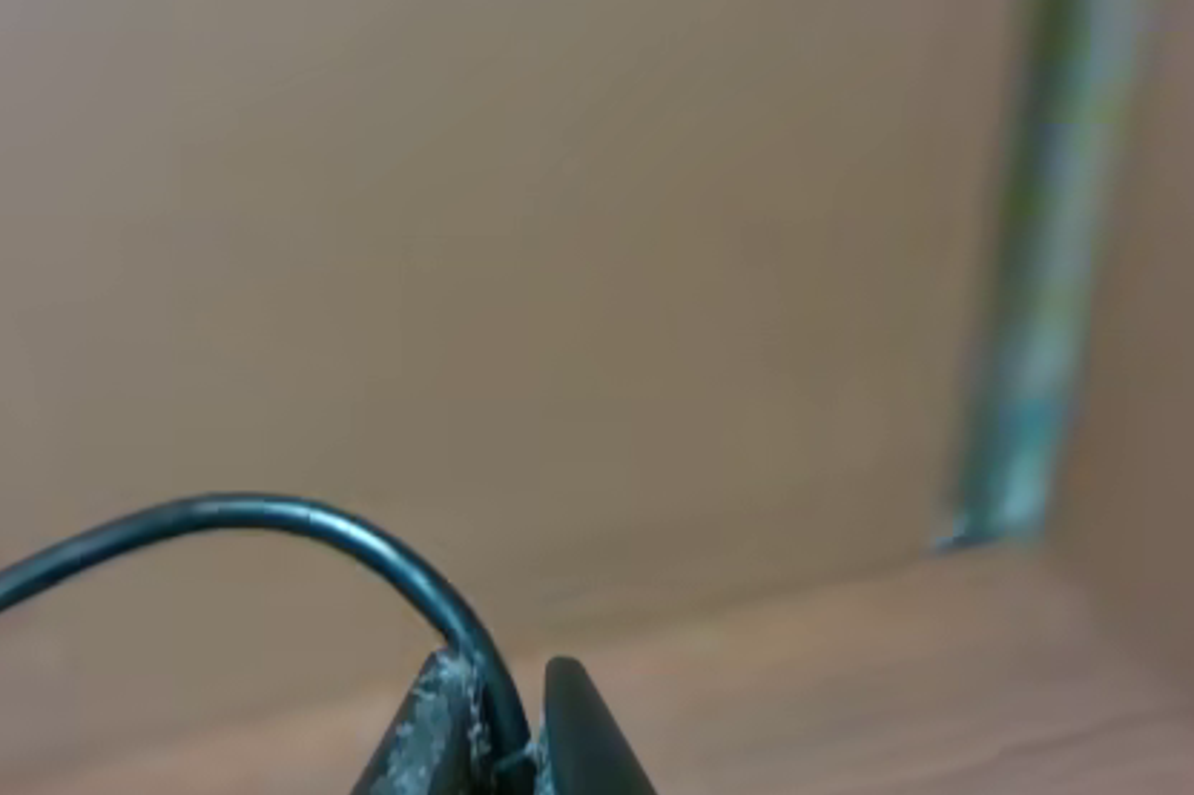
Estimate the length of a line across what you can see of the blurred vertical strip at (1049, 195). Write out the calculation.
Actual span ≈ 6.3 cm
Opposite edges: (1005, 188), (1107, 206)
Span in the image = √((1107 − 1005)² + (206 − 188)²) = 104 px
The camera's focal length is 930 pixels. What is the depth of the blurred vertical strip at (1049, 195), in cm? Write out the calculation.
Depth = focal length × actual span ÷ span in the image = 930 × 6.3 ÷ 104 = 56.3 cm
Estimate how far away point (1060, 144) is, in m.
0.572
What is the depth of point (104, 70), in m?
0.463
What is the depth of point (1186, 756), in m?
0.574
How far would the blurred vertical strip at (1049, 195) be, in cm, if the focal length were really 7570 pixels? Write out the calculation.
Depth = focal length × actual span ÷ span in the image = 7570 × 6.3 ÷ 104 = 458.6 cm
